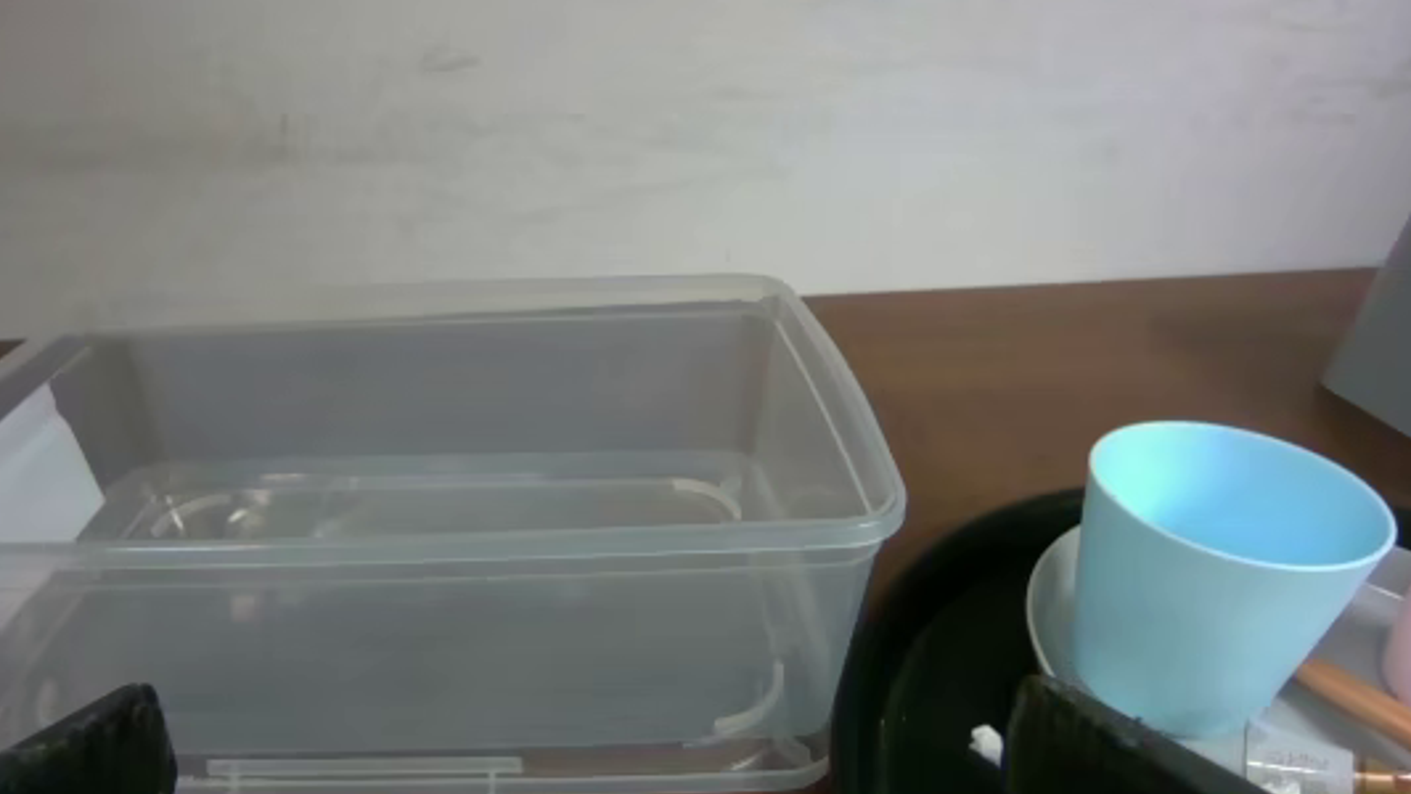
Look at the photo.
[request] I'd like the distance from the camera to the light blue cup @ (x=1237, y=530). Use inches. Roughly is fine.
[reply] 11 inches
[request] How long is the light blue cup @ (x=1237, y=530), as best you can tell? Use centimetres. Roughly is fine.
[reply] 10 centimetres
